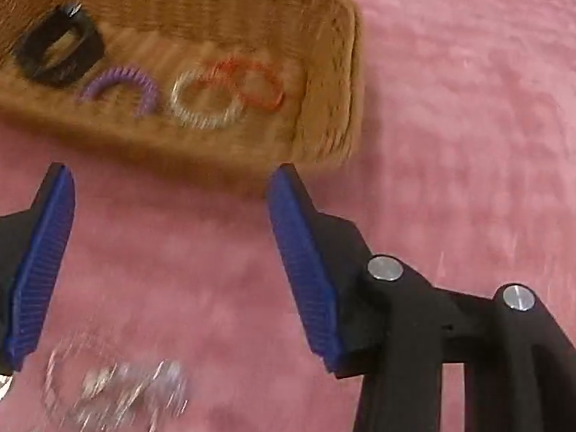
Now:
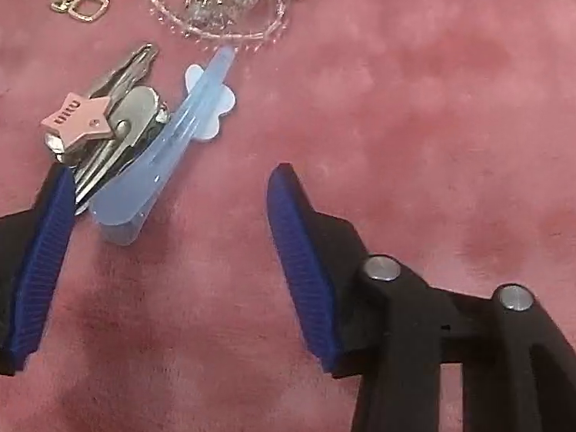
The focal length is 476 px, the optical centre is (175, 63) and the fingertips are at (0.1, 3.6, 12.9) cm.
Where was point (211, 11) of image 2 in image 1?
[93, 419]
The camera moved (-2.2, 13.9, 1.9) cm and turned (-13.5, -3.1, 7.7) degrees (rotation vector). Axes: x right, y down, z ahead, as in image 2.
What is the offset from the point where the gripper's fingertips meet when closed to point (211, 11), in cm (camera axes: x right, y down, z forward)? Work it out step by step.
Match in image 1: (93, 419)
Lens distortion: too large to triangulate
Depth by eye ≈ 18.2 cm
Right of the camera = (x - centre x) * depth / focal length = (211 - 175) * 18.2 / 476 = 1.4 cm
Down from the camera = (y - centre y) * depth / focal length = (11 - 63) * 18.2 / 476 = -2.0 cm
From the fingertips = (right, down, depth) - fingertips = (1.4, -2.0, 18.2) - (0.1, 3.6, 12.9) = (1.3, -5.6, 5.3) cm
Between the fingers? no
